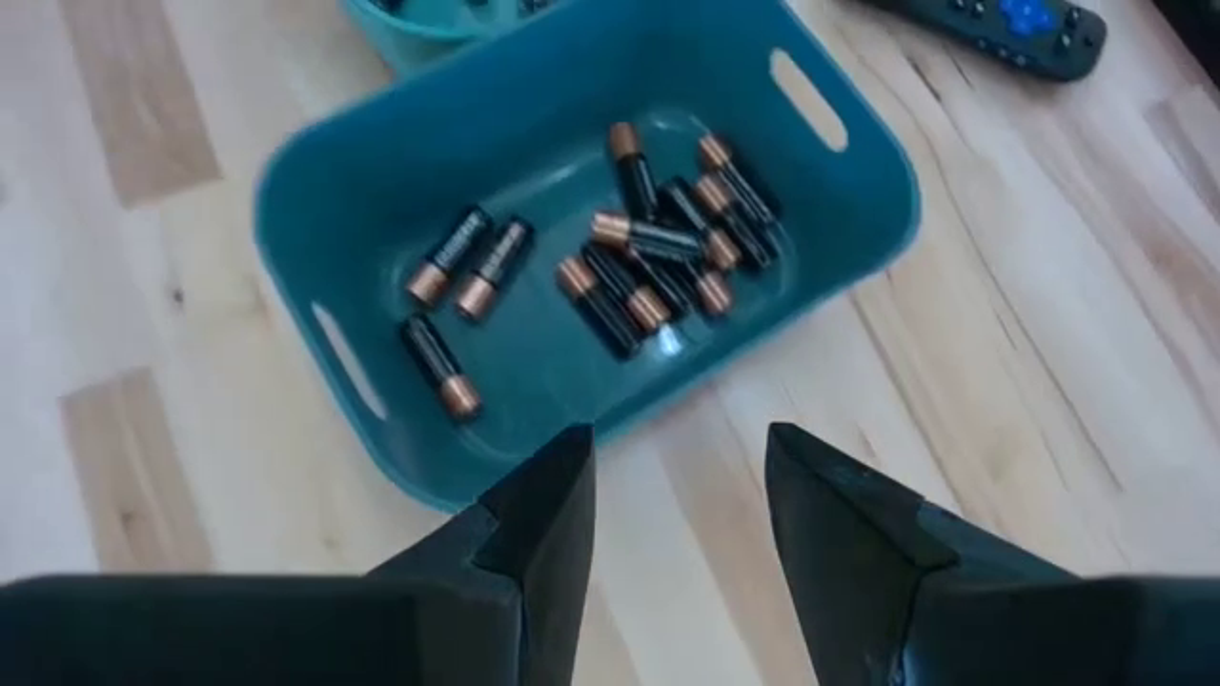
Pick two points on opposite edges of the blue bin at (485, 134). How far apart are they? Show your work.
Real size ≈ 20.4 cm
Edge pixels: (316, 356), (852, 85)
Size in pixels = √((852 - 316)² + (356 - 85)²) = 601 px
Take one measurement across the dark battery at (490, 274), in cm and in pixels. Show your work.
Real size ≈ 4.9 cm
Edge pixels: (464, 313), (527, 223)
Size in pixels = √((527 - 464)² + (313 - 223)²) = 110 px
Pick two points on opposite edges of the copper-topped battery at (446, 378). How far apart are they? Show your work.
Real size ≈ 4.9 cm
Edge pixels: (408, 320), (474, 419)
Size in pixels = √((474 - 408)² + (419 - 320)²) = 119 px
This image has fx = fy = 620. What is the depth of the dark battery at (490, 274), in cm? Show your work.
Distance from the camera = focal length × real size / size in pixels = 620 × 4.9 / 110 = 27.6 cm
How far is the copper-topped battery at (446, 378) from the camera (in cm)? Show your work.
Distance from the camera = focal length × real size / size in pixels = 620 × 4.9 / 119 = 25.5 cm
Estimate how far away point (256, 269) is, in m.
0.276
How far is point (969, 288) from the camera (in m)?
0.290
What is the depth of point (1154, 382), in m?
0.282
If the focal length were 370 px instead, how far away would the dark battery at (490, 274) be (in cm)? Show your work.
Distance from the camera = focal length × real size / size in pixels = 370 × 4.9 / 110 = 16.5 cm
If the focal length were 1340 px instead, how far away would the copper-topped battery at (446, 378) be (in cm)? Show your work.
Distance from the camera = focal length × real size / size in pixels = 1340 × 4.9 / 119 = 55.2 cm
